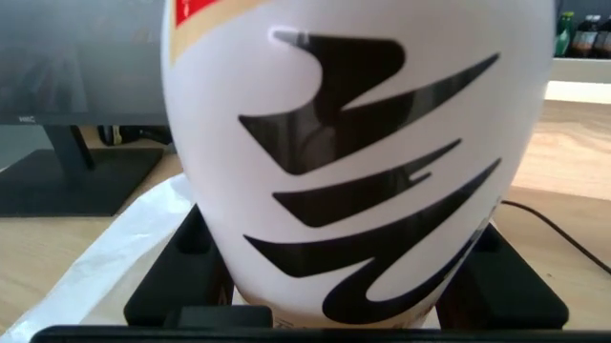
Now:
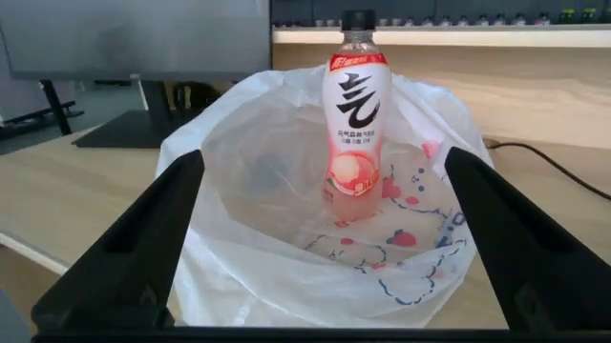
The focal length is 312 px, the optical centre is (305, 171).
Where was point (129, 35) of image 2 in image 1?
[14, 64]
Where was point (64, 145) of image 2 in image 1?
out of view
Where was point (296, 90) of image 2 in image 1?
hidden
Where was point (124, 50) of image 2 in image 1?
[9, 83]
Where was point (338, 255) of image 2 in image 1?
out of view
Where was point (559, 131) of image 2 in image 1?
[558, 178]
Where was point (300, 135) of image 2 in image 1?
hidden
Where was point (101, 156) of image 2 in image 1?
out of view
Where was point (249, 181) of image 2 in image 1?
hidden
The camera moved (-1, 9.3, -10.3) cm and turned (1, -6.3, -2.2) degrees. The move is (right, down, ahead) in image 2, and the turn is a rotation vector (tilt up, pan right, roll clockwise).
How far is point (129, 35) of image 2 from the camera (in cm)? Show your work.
Same point in image 1: (14, 64)
Lens distortion: small
With the camera's turn undone = (14, 64) rotated by (-1, 6.3, 2.2) degrees = (77, 70)
Parallax in x = 77 - 129 = -52 px
Pixels from centre = 77 - 305 = -228 px
Depth = (focal length * move right - pixels from centre * move ahead) / parallax = (312 * (-1) - (-228) * (-10.3)) / (-52) = (-312 - 2348.4) / (-52) = -2660.4 / (-52) = 51.2 cm
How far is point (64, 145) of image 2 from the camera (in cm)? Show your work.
Same point in image 1: out of view, so can't triangulate
Depth by eye ~ 56.8 cm
